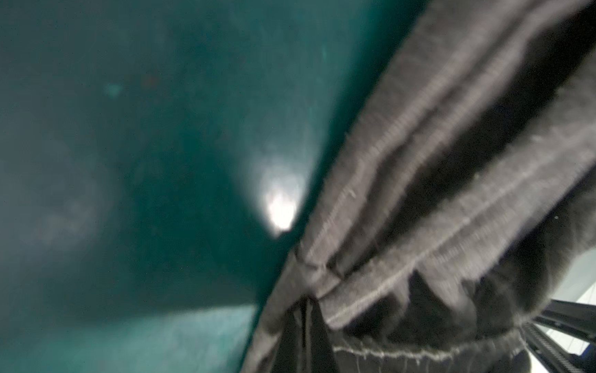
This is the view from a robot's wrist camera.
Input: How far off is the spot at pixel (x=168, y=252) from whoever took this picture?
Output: 6.6cm.
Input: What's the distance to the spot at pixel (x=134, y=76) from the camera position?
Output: 4.6cm.
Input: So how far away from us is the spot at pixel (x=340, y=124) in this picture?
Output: 7.1cm.
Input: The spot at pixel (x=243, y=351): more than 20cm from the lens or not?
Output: No.
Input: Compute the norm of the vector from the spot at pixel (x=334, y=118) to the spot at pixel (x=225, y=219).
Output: 4.3cm.
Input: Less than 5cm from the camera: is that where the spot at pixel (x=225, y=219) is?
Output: No.
